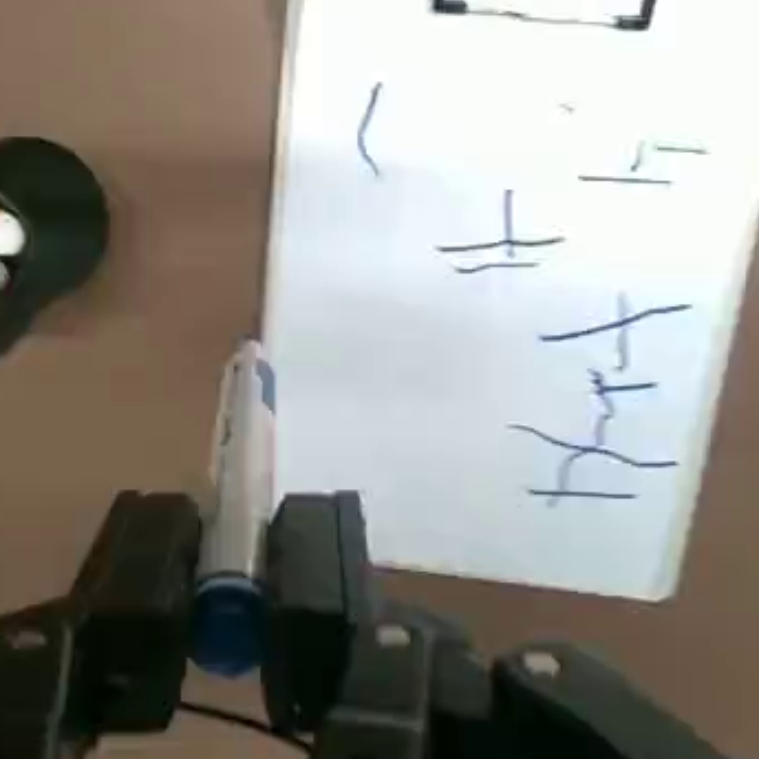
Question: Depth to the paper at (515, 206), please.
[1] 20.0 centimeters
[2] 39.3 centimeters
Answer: [2]

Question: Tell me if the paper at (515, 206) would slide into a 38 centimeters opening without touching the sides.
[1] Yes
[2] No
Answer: [1]

